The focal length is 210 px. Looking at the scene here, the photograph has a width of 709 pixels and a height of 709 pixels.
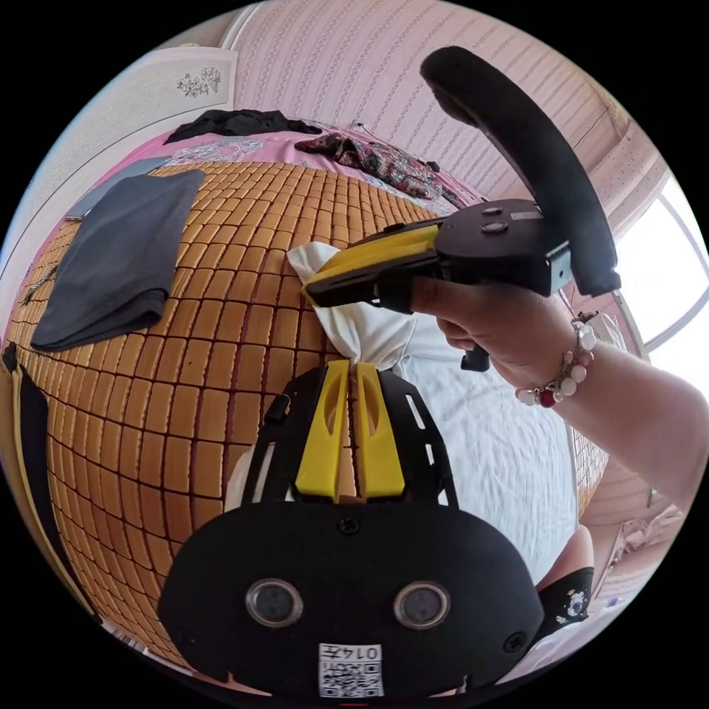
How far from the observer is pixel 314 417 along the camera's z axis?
8.3 centimetres

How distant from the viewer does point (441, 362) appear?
8.29 inches

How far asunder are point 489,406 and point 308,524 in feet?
0.784

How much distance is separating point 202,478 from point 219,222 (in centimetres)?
26.0

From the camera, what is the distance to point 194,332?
0.133m

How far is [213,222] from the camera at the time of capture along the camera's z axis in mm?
178

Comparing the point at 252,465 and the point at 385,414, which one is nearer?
the point at 252,465

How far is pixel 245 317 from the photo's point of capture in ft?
0.505

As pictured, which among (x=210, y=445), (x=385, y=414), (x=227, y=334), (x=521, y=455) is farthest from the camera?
(x=521, y=455)

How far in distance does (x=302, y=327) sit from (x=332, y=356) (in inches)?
1.38

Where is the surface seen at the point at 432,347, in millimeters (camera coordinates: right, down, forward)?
(74, -13, 202)

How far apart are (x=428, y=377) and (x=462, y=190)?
1.118 meters

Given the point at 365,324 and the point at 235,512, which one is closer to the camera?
the point at 235,512

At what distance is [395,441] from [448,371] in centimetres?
15.9

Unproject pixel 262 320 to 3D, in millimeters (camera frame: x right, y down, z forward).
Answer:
(-79, -33, 158)

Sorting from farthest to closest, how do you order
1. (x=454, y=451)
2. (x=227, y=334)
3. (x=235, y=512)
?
1. (x=454, y=451)
2. (x=227, y=334)
3. (x=235, y=512)

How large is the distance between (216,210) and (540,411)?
56.6cm

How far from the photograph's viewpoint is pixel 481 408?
0.208 metres

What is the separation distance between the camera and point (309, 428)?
7.8 cm

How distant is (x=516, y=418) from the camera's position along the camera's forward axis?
0.228m

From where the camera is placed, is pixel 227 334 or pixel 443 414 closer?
pixel 227 334

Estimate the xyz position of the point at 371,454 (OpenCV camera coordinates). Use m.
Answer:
(0.005, 0.034, 0.070)

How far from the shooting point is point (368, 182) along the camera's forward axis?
36.6cm
